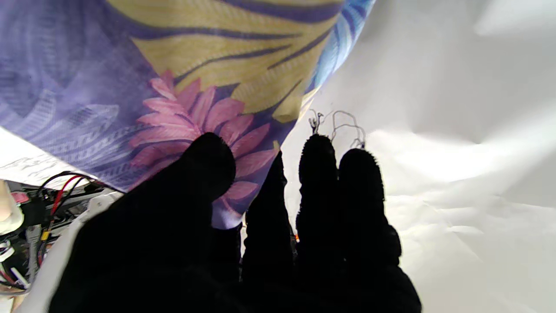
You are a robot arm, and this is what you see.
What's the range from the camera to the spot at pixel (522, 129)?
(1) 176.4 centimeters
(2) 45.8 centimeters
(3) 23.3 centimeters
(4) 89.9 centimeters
(2)
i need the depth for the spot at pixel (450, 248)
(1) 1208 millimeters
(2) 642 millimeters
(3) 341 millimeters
(2)
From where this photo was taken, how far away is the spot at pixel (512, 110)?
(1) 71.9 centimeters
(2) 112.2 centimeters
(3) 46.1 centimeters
(3)
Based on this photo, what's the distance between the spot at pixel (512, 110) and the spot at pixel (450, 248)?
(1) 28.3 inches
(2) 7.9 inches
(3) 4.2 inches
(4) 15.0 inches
(4)
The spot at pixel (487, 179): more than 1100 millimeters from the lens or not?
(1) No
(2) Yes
(1)
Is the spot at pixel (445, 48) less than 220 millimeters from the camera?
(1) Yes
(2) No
(2)
